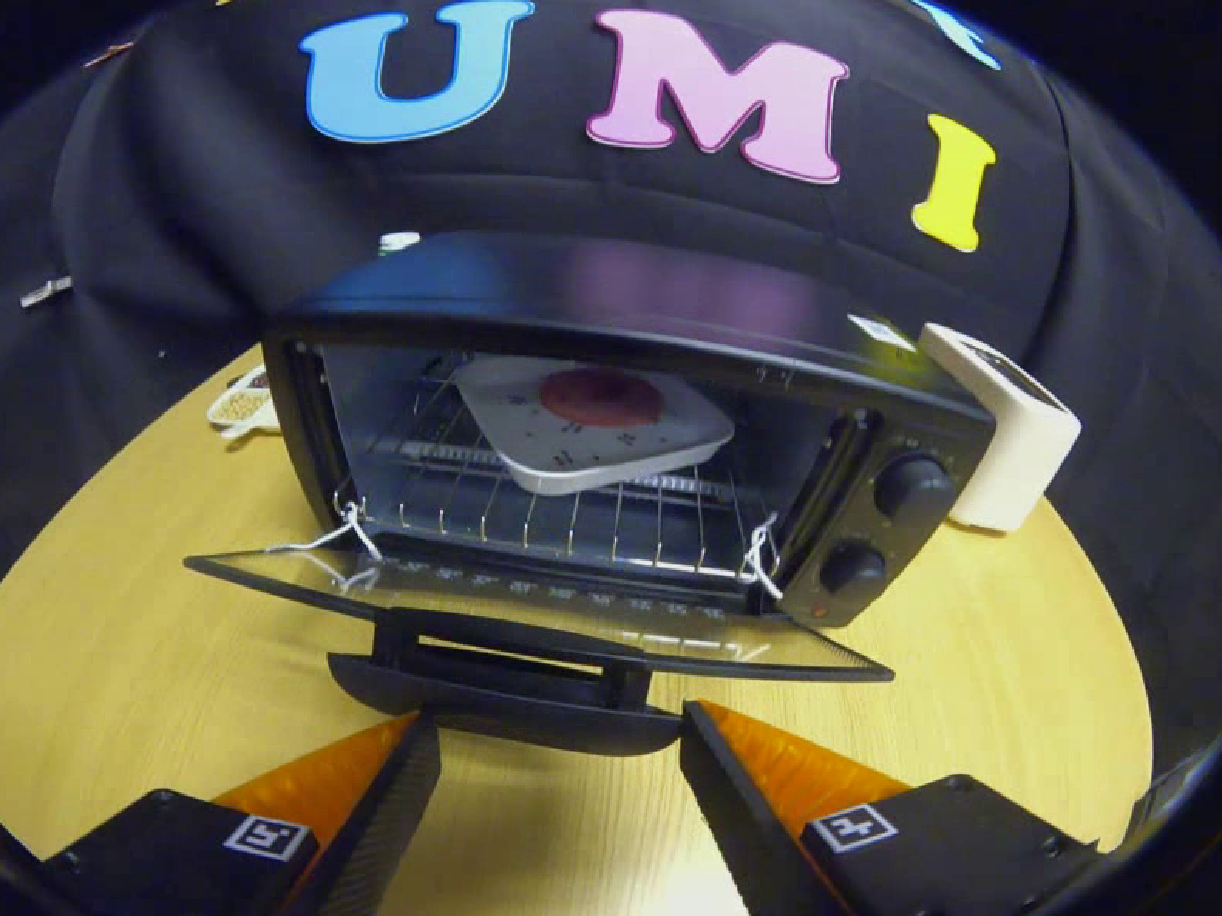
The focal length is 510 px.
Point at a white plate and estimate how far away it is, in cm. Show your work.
Location: (597, 442)
Opposite edges: (475, 420), (724, 445)
Size in the image = √((724 - 475)² + (445 - 420)²) = 250 px
Real size ≈ 16.8 cm
Depth = focal length × real size / size in the image = 510 × 16.8 / 250 = 34.3 cm
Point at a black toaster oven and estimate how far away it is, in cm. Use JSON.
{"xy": [643, 306], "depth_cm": 19.5}
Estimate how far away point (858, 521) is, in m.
0.218
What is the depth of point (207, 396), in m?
0.495
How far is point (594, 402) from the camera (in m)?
0.356
